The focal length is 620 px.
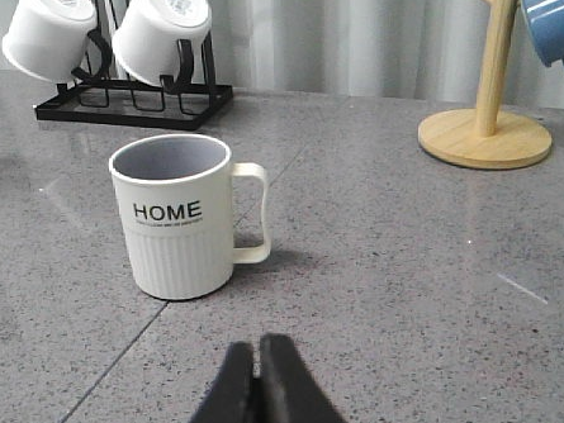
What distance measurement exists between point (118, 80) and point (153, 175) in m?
0.449

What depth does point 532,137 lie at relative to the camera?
640mm

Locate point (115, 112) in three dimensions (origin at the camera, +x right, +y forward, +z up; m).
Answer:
(-0.208, 0.775, 0.125)

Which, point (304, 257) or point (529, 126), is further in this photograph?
point (529, 126)

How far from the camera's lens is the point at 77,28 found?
2.270ft

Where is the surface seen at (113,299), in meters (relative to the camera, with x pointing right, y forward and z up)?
(-0.121, 0.442, -0.063)

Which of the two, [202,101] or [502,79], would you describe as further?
[202,101]

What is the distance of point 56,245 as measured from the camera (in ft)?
1.672

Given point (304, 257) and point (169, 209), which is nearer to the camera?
point (169, 209)

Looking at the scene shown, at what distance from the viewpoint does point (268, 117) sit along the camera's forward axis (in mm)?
751

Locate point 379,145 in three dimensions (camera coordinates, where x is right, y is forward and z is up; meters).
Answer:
(0.103, 0.668, 0.070)

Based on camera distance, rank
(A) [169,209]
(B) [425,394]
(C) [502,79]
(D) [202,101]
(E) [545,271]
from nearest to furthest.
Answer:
(B) [425,394], (A) [169,209], (E) [545,271], (C) [502,79], (D) [202,101]

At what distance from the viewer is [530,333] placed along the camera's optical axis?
400mm

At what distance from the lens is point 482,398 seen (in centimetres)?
35.3

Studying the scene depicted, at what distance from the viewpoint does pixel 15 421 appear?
34.5 cm

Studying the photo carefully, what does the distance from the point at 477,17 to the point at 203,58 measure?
324 millimetres

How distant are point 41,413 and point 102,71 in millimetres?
489

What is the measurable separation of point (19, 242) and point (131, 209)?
0.165 meters

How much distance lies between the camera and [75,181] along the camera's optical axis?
24.09 inches

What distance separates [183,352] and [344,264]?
145 millimetres

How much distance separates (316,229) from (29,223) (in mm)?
252

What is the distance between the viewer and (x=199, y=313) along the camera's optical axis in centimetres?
42.5

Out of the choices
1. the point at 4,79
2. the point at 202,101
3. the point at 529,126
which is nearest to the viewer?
the point at 529,126
